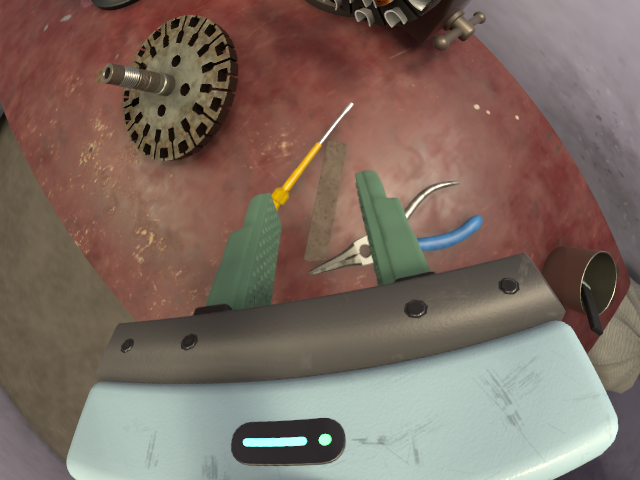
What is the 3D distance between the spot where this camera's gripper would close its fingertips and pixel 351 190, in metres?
0.179

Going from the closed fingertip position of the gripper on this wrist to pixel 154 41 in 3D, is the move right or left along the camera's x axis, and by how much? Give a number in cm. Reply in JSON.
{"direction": "left", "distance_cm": 18.1}

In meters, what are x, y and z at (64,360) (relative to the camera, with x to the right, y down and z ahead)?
(-1.248, 0.589, 1.090)

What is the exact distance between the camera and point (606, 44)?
0.335 meters

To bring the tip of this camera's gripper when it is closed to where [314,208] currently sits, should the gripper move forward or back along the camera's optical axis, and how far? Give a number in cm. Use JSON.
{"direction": "forward", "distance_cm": 16.9}

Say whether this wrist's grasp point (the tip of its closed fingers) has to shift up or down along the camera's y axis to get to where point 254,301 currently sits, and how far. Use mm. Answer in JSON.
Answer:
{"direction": "down", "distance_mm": 40}

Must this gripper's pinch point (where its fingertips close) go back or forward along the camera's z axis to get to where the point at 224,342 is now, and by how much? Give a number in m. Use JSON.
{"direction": "back", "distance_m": 0.088}

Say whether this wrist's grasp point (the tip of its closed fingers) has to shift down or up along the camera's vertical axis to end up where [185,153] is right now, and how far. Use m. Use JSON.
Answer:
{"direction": "up", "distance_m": 0.066}

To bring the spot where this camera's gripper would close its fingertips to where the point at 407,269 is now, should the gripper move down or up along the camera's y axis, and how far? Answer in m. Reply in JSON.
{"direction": "down", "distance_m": 0.028}

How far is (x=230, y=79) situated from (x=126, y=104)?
15.0cm

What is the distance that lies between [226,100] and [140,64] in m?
0.149

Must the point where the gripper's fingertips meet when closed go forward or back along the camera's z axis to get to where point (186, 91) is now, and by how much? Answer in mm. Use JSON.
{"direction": "forward", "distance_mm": 124}

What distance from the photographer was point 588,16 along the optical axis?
32.5 centimetres

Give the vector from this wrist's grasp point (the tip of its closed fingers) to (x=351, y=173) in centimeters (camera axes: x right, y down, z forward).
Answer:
(3.5, -5.0, 17.2)

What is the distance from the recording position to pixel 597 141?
53.5 cm

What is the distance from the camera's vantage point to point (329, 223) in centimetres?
32.2

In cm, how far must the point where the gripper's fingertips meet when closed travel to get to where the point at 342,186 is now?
17.8

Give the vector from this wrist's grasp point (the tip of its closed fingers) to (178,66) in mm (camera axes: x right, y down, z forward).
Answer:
(-142, -156, 110)

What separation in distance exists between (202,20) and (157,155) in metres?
0.148

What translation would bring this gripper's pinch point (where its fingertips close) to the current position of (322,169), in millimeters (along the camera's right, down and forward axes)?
(4, -53, 166)
